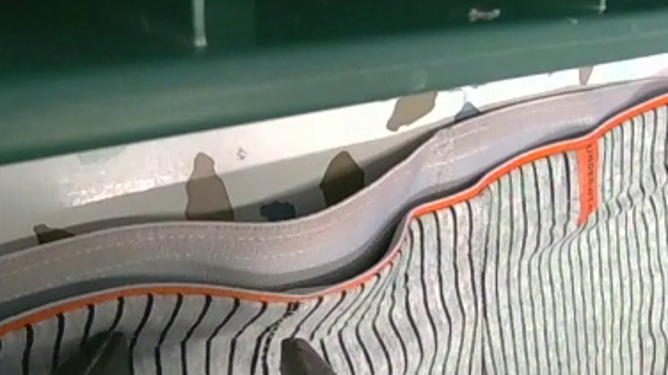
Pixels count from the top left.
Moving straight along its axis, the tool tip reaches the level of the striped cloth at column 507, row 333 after 0.049 metres.
